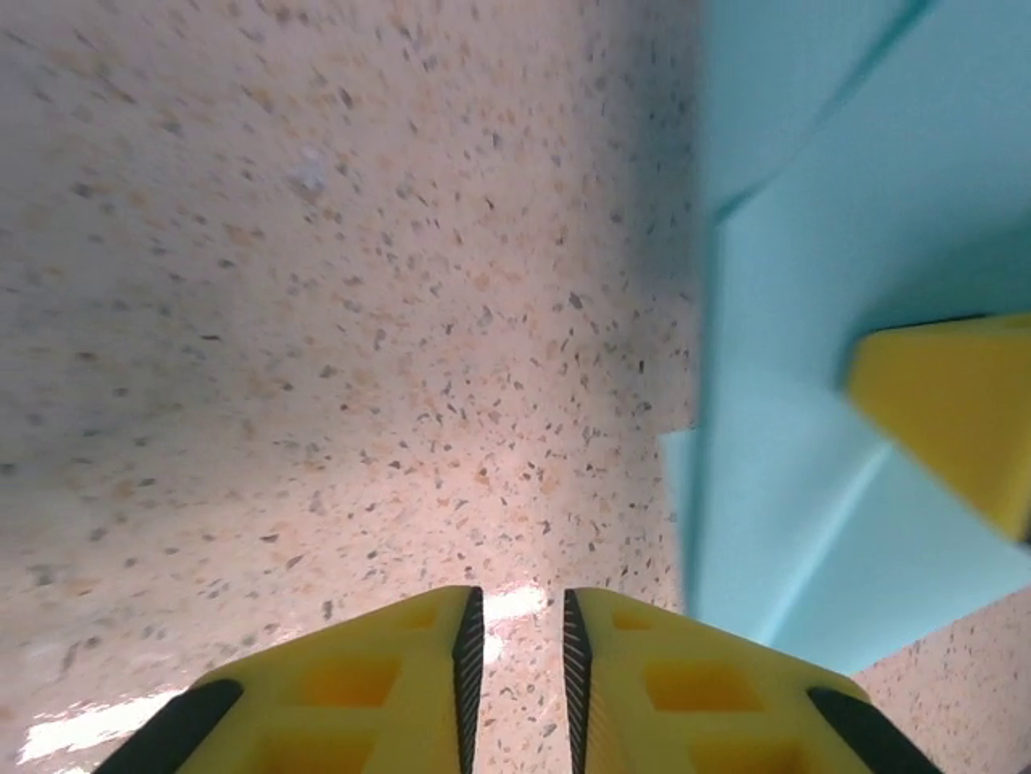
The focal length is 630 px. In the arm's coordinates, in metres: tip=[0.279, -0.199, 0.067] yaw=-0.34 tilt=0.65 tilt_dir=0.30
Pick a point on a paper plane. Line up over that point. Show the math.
Paper plane: at (790, 355)
Where the gripper would land: (385, 510)
Offset right in the image ≈ 0.069 m
Offset up in the image ≈ 0.037 m
Image right, in the arm's axes = (cos(yaw), sin(yaw)) = (cos(-0.34), sin(-0.34)) = (0.943, -0.333)
Image up, in the arm's axes = (-sin(yaw), cos(yaw)) = (0.333, 0.943)
Move = offset right × image right + offset up × image up = 0.069 × (0.943, -0.333) + 0.037 × (0.333, 0.943) = (0.077, 0.012) m
Target = tip + move = (0.279, -0.199) + (0.077, 0.012) = (0.356, -0.187) m
Length of the move = √(0.077² + 0.012²) = 0.078 m
Already lined up (within 0.02 m)? 0.078 ≥ 0.02, so no
